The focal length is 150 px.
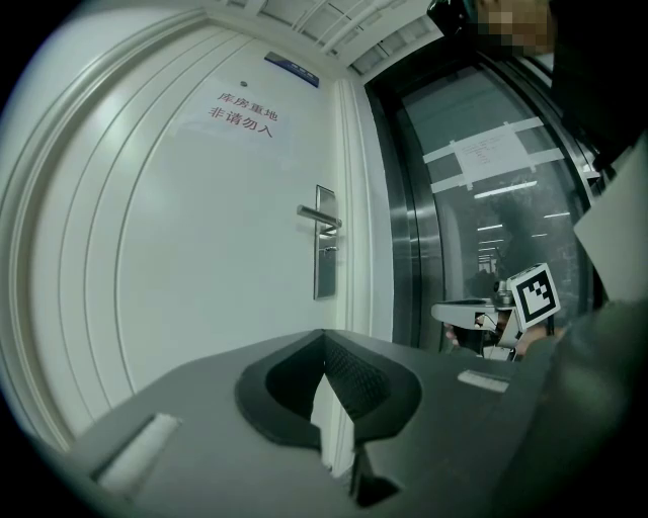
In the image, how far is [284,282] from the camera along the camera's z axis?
1.141ft

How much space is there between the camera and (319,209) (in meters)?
0.427

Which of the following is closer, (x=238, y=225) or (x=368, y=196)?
(x=238, y=225)

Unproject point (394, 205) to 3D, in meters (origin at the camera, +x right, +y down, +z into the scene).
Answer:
(0.317, -0.227, 0.642)

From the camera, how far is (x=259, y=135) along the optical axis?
1.092 ft

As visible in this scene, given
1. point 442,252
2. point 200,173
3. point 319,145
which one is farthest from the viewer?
point 442,252

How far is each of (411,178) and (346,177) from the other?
0.446 metres

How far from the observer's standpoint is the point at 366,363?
0.213 feet

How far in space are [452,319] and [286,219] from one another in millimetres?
389

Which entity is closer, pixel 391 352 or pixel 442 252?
pixel 391 352

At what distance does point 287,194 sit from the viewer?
37.4 cm

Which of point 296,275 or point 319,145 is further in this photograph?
point 319,145

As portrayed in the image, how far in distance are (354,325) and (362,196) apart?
1.371ft

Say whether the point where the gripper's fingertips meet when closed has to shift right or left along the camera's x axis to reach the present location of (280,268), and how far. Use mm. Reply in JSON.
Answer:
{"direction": "left", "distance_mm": 110}

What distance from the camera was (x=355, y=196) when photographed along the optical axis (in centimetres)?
48.5

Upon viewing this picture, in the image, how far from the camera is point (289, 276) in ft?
1.171

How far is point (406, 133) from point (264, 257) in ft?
3.407

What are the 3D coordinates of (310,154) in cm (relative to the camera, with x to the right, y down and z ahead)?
(-4.6, -32.4, 43.3)

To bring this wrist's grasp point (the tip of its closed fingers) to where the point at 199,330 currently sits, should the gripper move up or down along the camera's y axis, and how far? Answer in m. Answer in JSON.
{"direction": "down", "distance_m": 0.092}

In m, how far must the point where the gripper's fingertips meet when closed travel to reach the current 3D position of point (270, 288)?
0.254

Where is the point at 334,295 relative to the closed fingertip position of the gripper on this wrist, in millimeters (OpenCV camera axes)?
(20, 63, 319)

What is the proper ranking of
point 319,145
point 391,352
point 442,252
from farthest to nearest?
point 442,252 → point 319,145 → point 391,352

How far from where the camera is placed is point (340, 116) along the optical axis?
1.770ft

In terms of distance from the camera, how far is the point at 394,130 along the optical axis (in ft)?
2.330

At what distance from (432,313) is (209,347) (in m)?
0.417

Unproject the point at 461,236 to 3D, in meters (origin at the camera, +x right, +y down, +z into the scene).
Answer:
(0.569, -0.081, 0.509)

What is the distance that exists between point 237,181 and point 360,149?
1.631 ft
